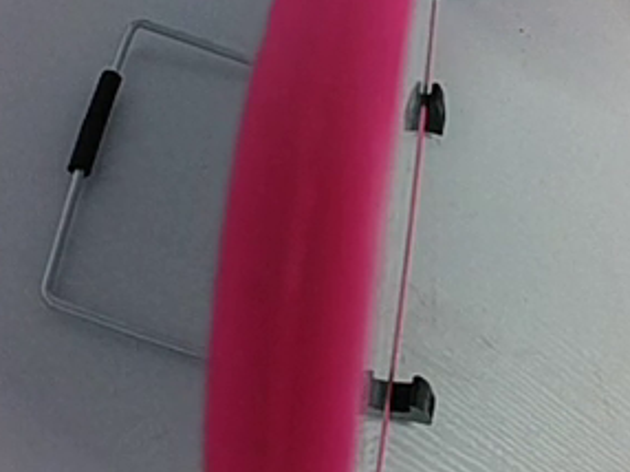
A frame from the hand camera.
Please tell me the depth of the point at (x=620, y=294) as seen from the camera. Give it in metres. 0.394 metres
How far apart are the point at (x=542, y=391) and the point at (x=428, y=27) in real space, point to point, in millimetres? 221 millimetres
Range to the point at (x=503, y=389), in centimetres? 34.6 centimetres
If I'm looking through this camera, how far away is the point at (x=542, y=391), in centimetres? 35.2 centimetres
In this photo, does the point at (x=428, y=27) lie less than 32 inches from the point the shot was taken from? yes
